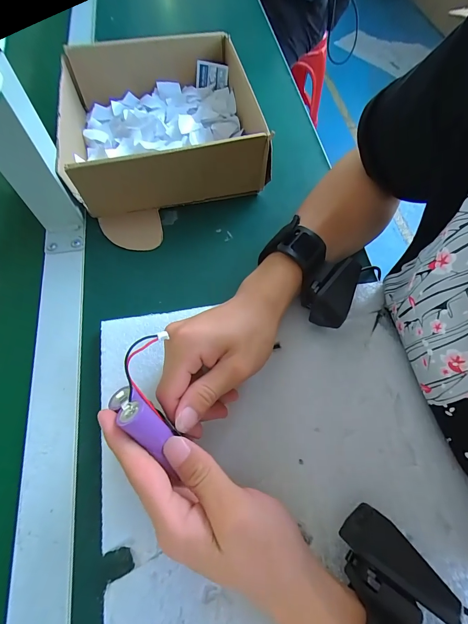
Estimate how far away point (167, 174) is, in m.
0.337
